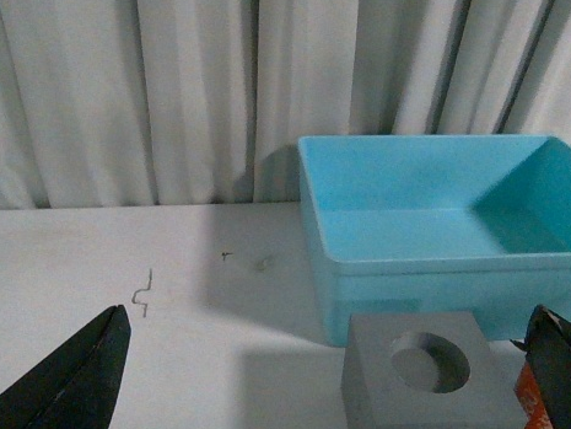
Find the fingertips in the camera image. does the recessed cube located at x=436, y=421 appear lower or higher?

Lower

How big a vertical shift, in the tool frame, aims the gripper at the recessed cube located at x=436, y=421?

17.6 centimetres down

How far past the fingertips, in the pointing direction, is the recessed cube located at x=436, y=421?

Approx. 10.4 centimetres

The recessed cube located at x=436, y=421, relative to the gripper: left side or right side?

Right

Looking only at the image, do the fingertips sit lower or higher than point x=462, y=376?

Higher

